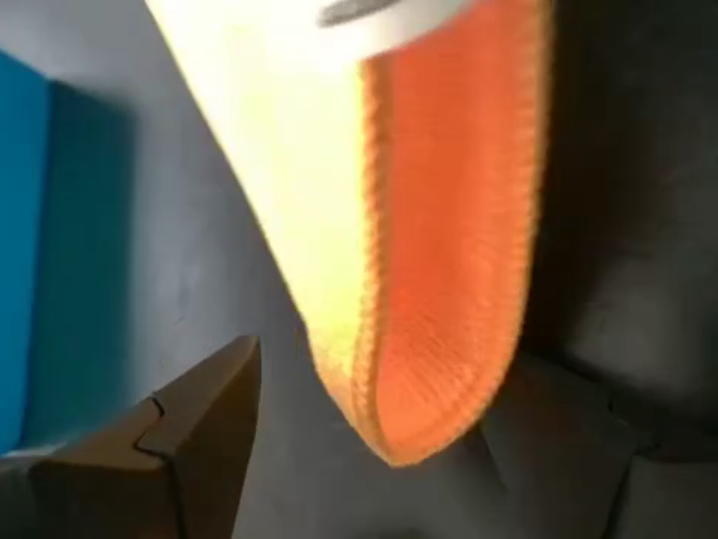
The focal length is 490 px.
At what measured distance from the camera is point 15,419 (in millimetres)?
244

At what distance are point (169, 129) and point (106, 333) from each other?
0.317 feet

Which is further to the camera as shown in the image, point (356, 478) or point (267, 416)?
point (267, 416)

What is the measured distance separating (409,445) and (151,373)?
13.5 centimetres

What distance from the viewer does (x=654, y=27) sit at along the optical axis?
10.6 centimetres

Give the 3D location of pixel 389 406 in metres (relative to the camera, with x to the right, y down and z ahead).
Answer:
(0.005, 0.025, 0.087)

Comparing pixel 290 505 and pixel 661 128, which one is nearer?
pixel 661 128

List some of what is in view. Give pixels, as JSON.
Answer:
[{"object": "towel", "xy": [440, 270]}]

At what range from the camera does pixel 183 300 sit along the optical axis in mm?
184

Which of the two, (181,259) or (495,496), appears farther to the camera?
(181,259)

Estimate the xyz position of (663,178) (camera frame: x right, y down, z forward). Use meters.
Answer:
(0.061, -0.018, 0.101)

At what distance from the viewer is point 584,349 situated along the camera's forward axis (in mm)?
104

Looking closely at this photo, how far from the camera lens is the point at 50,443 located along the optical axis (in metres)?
0.23

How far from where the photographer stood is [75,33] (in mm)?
288

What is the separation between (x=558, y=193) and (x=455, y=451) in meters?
0.06

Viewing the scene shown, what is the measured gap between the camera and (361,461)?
129 millimetres

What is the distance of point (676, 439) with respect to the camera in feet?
0.21

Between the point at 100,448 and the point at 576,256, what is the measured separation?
97mm
